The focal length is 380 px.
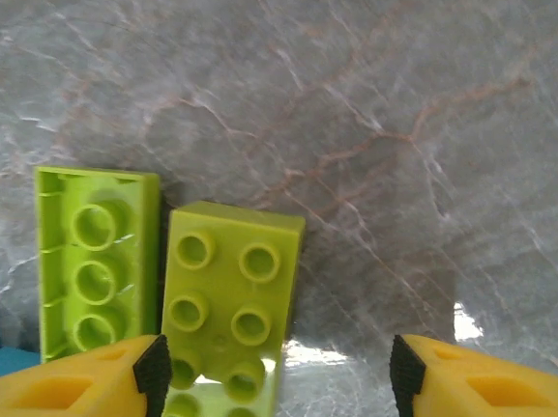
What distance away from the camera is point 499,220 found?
0.098 meters

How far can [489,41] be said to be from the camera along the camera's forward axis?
92 millimetres

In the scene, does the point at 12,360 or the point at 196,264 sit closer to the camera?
the point at 196,264

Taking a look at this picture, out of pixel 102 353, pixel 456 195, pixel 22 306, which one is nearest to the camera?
pixel 102 353

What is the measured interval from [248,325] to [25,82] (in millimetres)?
98

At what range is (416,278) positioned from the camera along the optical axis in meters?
0.104

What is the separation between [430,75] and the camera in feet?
0.314

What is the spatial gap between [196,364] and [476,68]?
10.3 cm

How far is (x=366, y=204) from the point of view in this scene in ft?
0.338

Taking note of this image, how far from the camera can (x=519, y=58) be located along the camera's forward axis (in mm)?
92

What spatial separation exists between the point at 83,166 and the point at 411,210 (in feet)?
0.318

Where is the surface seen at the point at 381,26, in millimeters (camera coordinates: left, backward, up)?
(-26, -96, 46)

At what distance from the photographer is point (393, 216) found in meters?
0.102

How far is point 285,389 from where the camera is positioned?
0.115 meters

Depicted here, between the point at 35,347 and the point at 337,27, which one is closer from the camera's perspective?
the point at 337,27

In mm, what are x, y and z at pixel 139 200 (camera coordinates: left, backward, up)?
(38, -102, 2)

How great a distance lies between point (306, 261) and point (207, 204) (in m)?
0.032

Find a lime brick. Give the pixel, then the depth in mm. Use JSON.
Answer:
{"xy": [227, 291], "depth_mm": 93}
